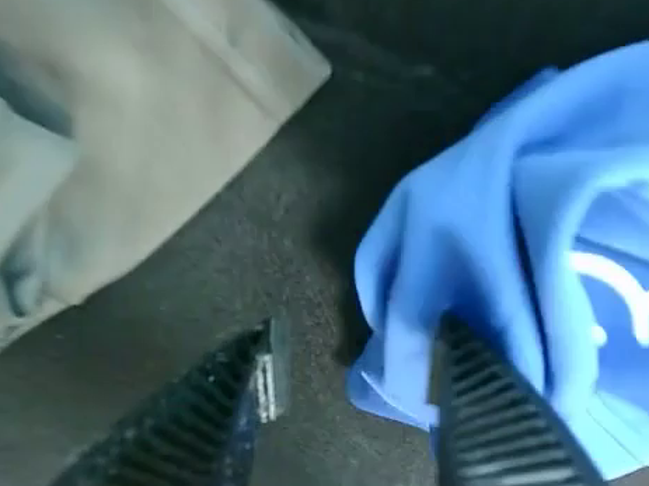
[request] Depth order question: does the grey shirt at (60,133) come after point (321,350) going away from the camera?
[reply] No.
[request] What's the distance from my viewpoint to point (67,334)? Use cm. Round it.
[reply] 20cm or so.
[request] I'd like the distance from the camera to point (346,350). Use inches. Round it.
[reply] Depth: 8in.
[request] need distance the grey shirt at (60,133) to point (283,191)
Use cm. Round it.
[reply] Somewhere around 6cm.
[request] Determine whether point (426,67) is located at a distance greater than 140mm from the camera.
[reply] Yes.
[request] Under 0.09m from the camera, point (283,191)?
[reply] No.
